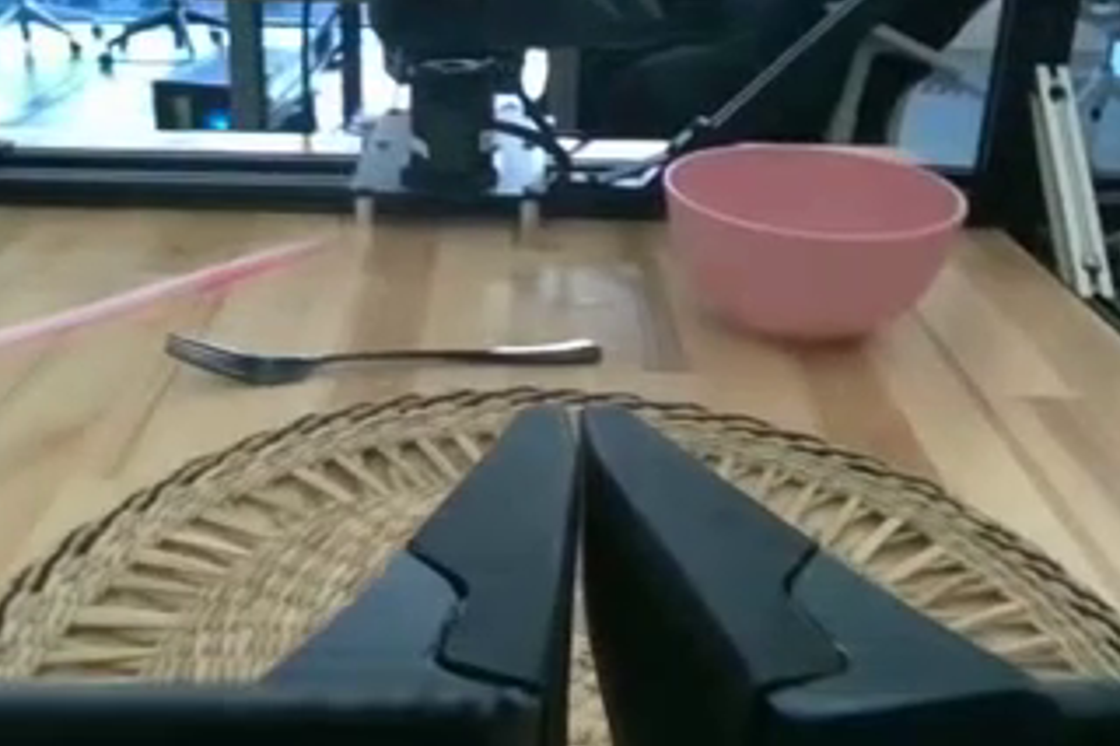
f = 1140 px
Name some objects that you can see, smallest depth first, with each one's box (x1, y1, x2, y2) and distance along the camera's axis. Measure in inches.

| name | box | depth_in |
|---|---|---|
| pink bowl | [665, 144, 966, 340] | 21.0 |
| metal fork | [164, 336, 602, 385] | 21.3 |

